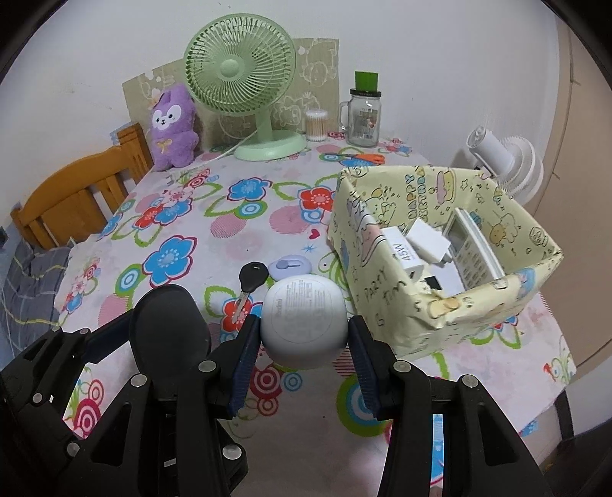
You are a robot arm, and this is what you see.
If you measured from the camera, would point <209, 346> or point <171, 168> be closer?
Depth-wise, of point <209, 346> and point <171, 168>, the nearer is point <209, 346>.

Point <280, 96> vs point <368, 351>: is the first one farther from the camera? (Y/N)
Y

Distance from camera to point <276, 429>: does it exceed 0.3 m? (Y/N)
N

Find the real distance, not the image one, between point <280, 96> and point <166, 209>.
In the real scene, point <280, 96> and point <166, 209> are separated by 0.290 m, point to point.

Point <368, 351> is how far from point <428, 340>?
Going straight from point <428, 340> to point <368, 351> covers 0.067 m.

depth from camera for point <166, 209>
Point <166, 209> has a depth from the camera of 0.360 m.

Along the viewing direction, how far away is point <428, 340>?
Relative to the camera, point <428, 340> sits at a depth of 0.126 m.

